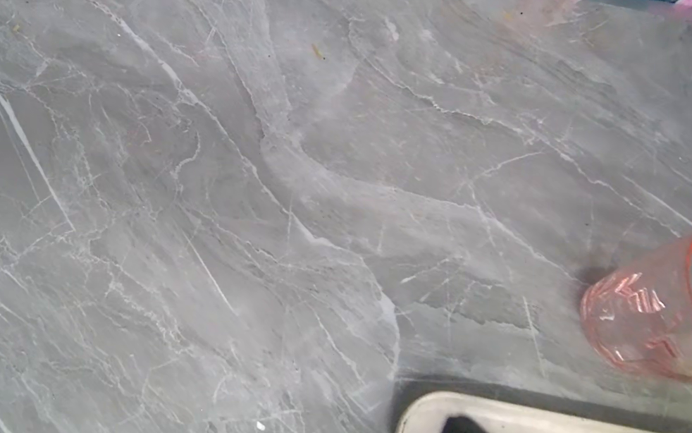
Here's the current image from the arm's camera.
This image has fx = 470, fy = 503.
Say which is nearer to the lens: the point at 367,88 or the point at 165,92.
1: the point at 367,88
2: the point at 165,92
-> 2
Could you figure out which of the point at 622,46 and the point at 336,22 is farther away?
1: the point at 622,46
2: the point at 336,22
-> 1
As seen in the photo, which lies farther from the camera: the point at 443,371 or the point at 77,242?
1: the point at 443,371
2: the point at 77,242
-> 1
